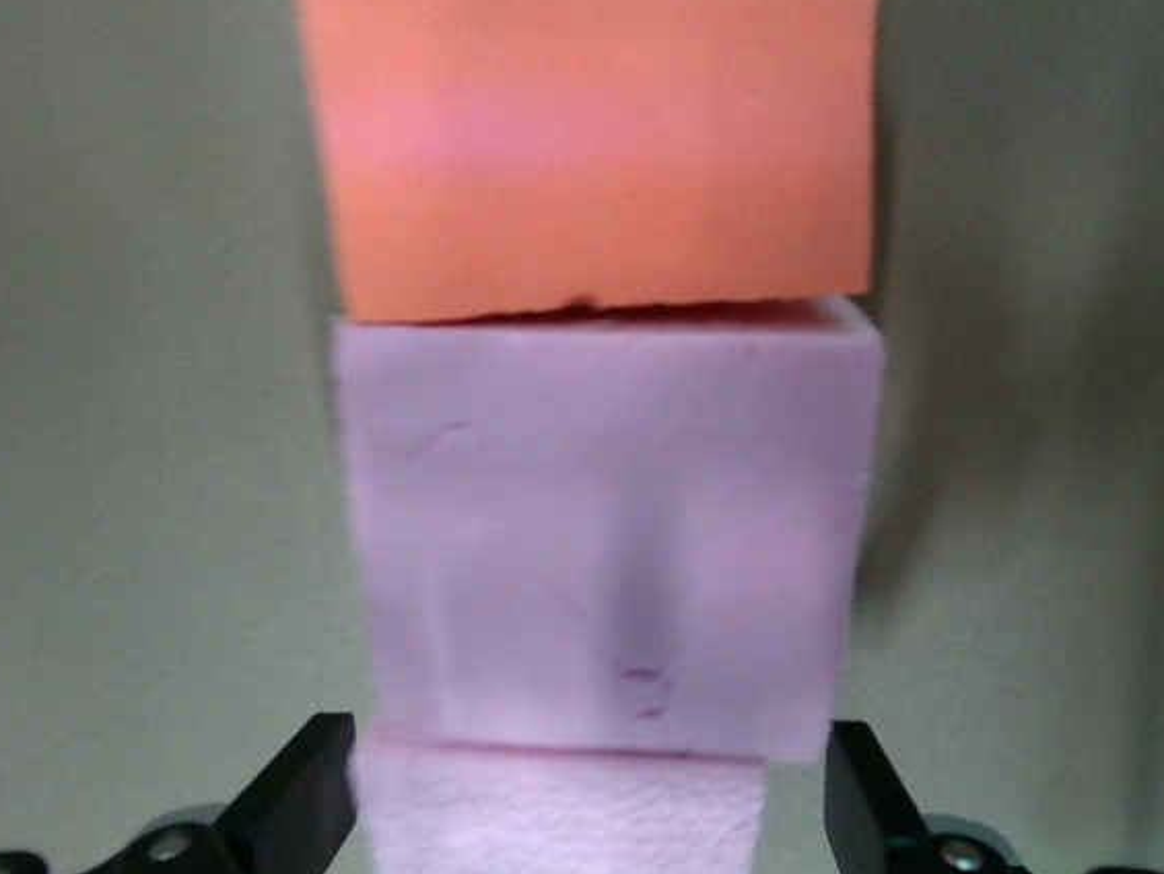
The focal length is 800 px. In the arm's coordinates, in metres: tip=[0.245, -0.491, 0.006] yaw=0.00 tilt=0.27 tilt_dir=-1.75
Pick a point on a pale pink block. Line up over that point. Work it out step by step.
Pale pink block: at (565, 864)
Where the gripper would land: (601, 705)
Gap right in the picture ≈ 0.001 m
Gap up in the picture ≈ 0.018 m (measured parallel to the ground, though from here the point appears below the landing spot)
Picture right, in the arm's axes = (cos(yaw), sin(yaw)) = (cos(0.00), sin(0.00)) = (1.000, 0.000)
Picture up, in the arm's axes = (-sin(yaw), cos(yaw)) = (0.000, 1.000)
Move = gap right × picture right + gap up × picture up = 0.001 × (1.000, 0.000) + 0.018 × (0.000, 1.000) = (0.001, 0.018) m
New position = tip + move = (0.245, -0.491) + (0.001, 0.018) = (0.246, -0.473) m
Length of the move = √(0.001² + 0.018²) = 0.018 m
Lined up to begin with (within 0.02 m)? 0.018 < 0.02, so yes
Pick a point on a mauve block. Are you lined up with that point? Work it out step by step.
Mauve block: at (606, 536)
Where the gripper would land: (601, 705)
Gap right in the picture ≈ 0.009 m
Gap up in the picture ≈ 0.071 m
Picture right, in the arm's axes = (cos(yaw), sin(yaw)) = (cos(0.00), sin(0.00)) = (1.000, 0.000)
Picture up, in the arm's axes = (-sin(yaw), cos(yaw)) = (0.000, 1.000)
Move = gap right × picture right + gap up × picture up = 0.009 × (1.000, 0.000) + 0.071 × (0.000, 1.000) = (0.009, 0.071) m
New position = tip + move = (0.245, -0.491) + (0.009, 0.071) = (0.254, -0.420) m
Length of the move = √(0.009² + 0.071²) = 0.072 m
Lined up (within 0.02 m)? 0.072 ≥ 0.02, so no
